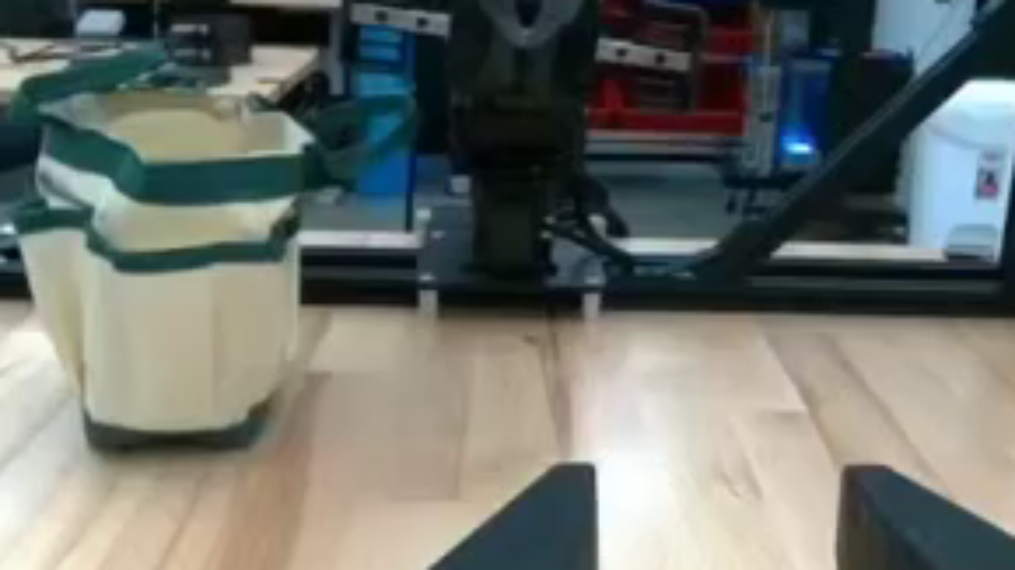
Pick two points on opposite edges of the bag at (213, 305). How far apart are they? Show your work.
Real size ~ 17.1 cm
Edge pixels: (213, 96), (213, 442)
Apparent size = 442 - 96 = 346 px
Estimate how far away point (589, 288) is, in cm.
75.9
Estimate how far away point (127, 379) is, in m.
0.504
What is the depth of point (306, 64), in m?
2.393
